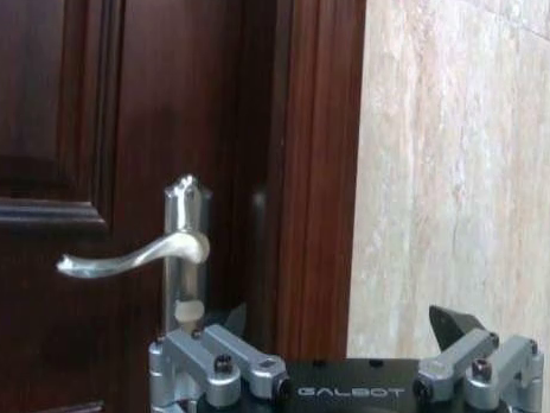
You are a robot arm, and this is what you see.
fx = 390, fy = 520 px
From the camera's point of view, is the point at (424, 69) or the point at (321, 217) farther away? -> point at (424, 69)
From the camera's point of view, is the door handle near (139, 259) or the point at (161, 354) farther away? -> door handle near (139, 259)
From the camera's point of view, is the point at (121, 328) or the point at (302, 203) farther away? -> point at (121, 328)
